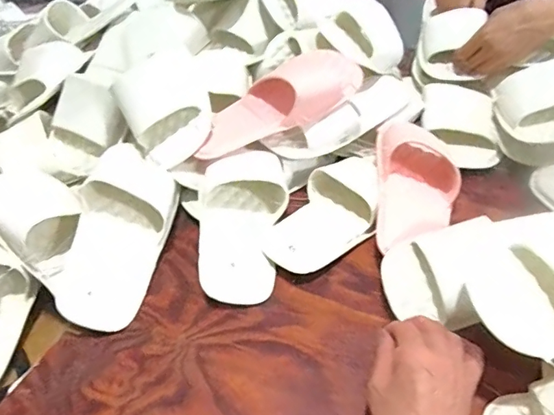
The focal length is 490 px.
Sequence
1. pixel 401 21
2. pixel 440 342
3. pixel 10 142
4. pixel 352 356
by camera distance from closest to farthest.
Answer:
pixel 440 342 < pixel 352 356 < pixel 10 142 < pixel 401 21

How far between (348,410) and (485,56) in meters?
0.540

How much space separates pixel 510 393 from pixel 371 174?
27.7cm

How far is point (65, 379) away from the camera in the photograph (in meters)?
0.437

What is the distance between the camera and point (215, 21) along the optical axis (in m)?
0.756

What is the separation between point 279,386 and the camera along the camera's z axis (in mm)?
426

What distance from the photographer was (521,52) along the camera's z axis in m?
0.678

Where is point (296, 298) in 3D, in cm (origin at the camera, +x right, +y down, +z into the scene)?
(2.0, 9.3, 49.6)

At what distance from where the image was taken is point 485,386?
41.4cm

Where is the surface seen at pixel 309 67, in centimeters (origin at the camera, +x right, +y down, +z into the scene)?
(4.0, -17.6, 61.0)

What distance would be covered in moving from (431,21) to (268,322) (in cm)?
59.5

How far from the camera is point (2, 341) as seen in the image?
1.671ft

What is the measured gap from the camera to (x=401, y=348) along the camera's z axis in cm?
37.1

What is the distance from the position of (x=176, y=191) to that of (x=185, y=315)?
6.20 inches

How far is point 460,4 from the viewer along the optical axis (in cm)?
77.9

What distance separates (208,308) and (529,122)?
0.455 meters

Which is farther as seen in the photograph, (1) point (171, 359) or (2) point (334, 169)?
(2) point (334, 169)

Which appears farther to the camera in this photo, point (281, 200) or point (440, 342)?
point (281, 200)

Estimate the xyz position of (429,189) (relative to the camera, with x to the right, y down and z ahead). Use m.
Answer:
(0.181, -0.022, 0.576)

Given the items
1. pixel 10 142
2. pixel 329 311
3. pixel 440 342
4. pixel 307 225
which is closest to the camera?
pixel 440 342

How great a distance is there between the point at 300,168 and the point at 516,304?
308 millimetres

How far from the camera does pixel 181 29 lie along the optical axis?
68.9 cm

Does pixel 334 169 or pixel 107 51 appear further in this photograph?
pixel 107 51
